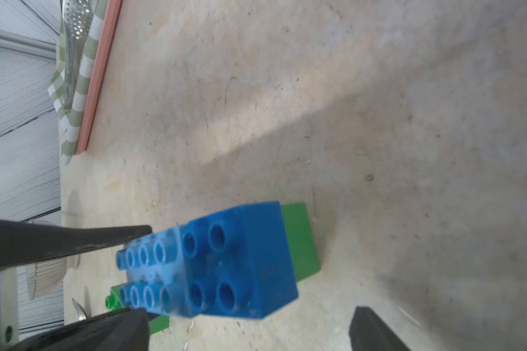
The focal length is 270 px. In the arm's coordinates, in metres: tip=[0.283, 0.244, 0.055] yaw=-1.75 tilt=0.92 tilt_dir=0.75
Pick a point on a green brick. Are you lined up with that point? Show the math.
Green brick: pixel (303, 248)
Spot straight below the gripper: (318, 281)
Offset right in the picture ≈ -0.004 m
Offset up in the picture ≈ 0.013 m
Picture right, in the arm's axes = (cos(yaw), sin(yaw)) = (cos(-1.75), sin(-1.75)) = (-0.178, -0.984)
Picture up, in the arm's axes = (-sin(yaw), cos(yaw)) = (0.984, -0.178)
Move = offset right * picture right + offset up * picture up = -0.004 * (-0.178, -0.984) + 0.013 * (0.984, -0.178) = (0.014, 0.002) m
New position = tip + move = (0.283, 0.244) + (0.014, 0.002) = (0.297, 0.246) m
Length of the move = sqrt(0.014^2 + 0.002^2) = 0.014 m
Lined up (within 0.02 m)? 0.014 < 0.02, so yes
